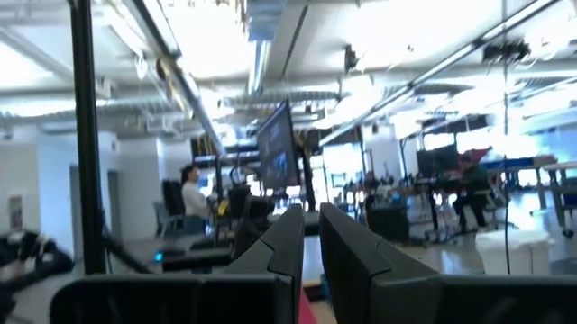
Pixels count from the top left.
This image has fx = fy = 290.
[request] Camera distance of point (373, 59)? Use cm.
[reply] Roughly 430.1 cm.
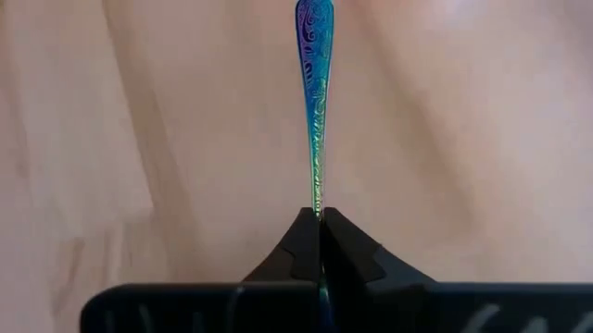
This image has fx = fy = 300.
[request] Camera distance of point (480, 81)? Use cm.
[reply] Roughly 15.2 cm.
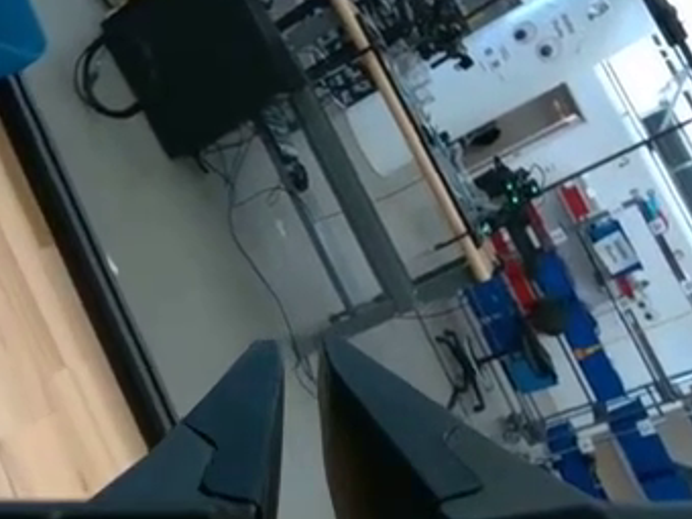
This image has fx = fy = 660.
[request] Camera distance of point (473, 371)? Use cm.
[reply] Roughly 432.2 cm.
